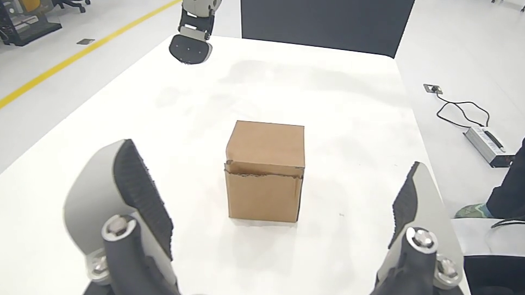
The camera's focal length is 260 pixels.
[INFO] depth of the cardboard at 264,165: 23.9 centimeters
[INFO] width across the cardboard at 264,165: 7.4 centimeters
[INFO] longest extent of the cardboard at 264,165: 10.9 centimeters
